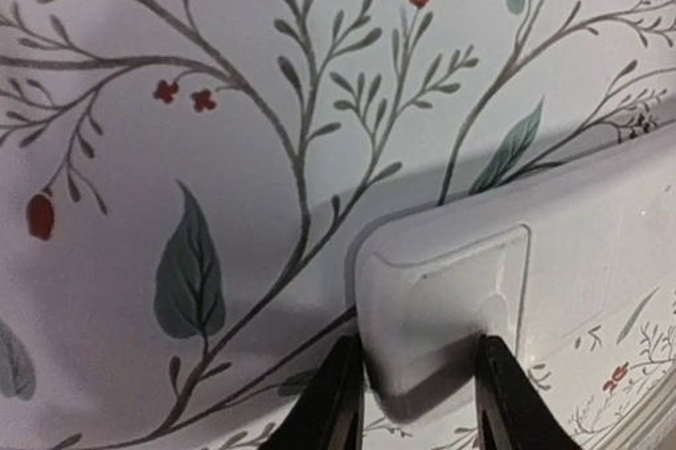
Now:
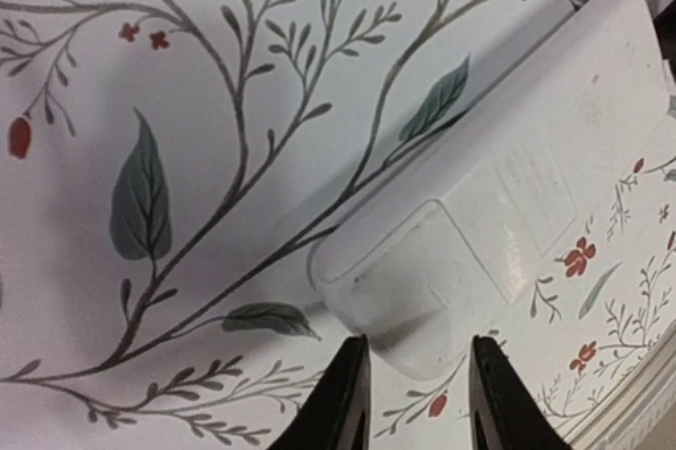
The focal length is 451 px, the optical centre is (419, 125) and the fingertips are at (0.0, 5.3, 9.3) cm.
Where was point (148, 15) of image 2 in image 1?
[189, 70]
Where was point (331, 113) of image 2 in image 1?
[401, 172]
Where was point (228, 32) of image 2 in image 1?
[286, 88]
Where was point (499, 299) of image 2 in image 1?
[551, 337]
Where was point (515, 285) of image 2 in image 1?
[568, 325]
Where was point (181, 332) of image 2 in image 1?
[235, 401]
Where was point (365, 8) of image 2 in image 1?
[441, 53]
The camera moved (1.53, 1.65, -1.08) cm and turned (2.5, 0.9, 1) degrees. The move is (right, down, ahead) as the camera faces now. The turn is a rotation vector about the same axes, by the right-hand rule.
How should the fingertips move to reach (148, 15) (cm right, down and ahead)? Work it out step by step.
Same point in image 1: (189, 70)
Lens distortion: too large to triangulate
Depth by eye: about 7.7 cm
Right of the camera: about -5.4 cm
Down from the camera: about -2.2 cm
Offset = (right, down, depth) - fingertips = (-5.4, -2.2, 7.7) - (0.0, 5.3, 9.3) = (-5.4, -7.5, -1.6) cm
Would closing now pinch that exact spot? no
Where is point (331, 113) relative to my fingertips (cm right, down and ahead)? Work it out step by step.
Same point in image 1: (401, 172)
Lens distortion: small
Corrected for the turn = (401, 172) rotated by (-2.5, -0.9, -1) degrees = (395, 192)
Shift in y = 192 - 113 = 79 px
Pixels from centre = 192 - 125 = 67 px
Depth = (focal length * move down - pixels from centre * move ahead) / shift = (451 * 1.65 - 67 * (-1.08)) / 79 = (744.15 - (-72.36)) / 79 = 816.51 / 79 = 10.3 cm
Right of the camera = (x - centre x) * depth / focal length = (331 - 419) * 10.3 / 451 = -2.0 cm
Down from the camera = (y - centre y) * depth / focal length = (113 - 125) * 10.3 / 451 = -0.3 cm
Offset = (right, down, depth) - fingertips = (-2.0, -0.3, 10.3) - (0.0, 5.3, 9.3) = (-2.0, -5.6, 1.0) cm
Would closing now pinch that exact spot? no
